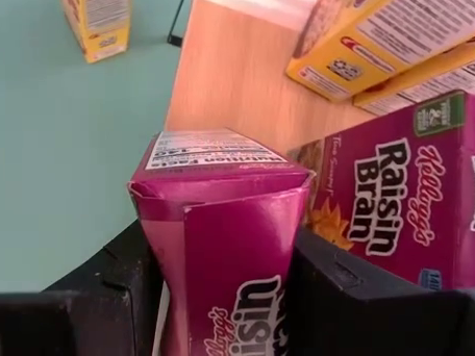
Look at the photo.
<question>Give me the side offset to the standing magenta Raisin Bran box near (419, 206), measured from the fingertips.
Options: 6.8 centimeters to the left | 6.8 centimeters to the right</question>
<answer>6.8 centimeters to the right</answer>
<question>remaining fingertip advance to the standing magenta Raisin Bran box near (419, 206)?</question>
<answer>1.3 centimeters.</answer>
